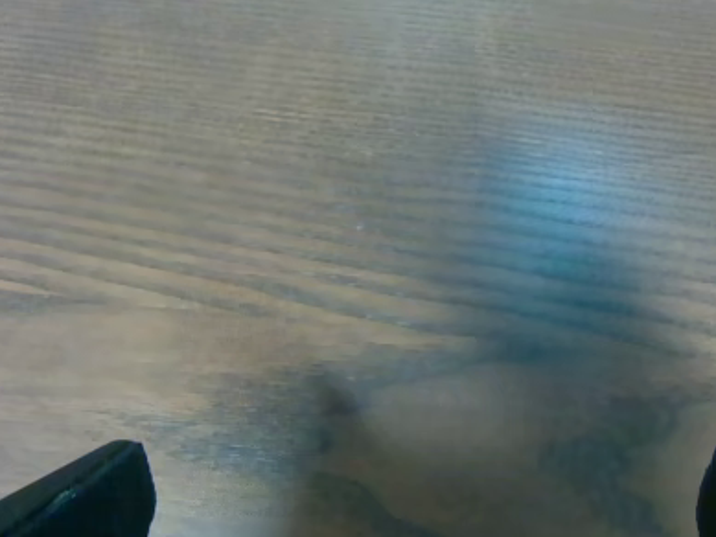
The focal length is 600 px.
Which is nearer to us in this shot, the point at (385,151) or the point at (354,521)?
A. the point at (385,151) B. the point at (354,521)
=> B. the point at (354,521)
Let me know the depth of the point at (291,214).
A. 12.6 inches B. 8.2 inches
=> B. 8.2 inches
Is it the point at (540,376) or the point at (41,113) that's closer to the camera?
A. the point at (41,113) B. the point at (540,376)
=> B. the point at (540,376)
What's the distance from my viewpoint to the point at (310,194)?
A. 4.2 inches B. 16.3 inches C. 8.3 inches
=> C. 8.3 inches
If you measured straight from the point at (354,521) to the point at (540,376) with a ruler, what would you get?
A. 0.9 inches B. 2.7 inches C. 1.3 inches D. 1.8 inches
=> B. 2.7 inches
